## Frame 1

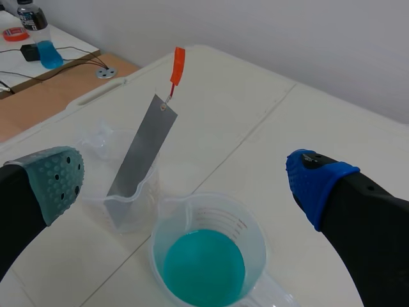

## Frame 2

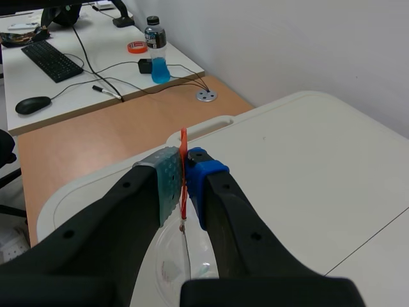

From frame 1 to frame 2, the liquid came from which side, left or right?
left

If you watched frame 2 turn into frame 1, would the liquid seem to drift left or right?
left

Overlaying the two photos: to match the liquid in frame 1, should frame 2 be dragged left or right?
left

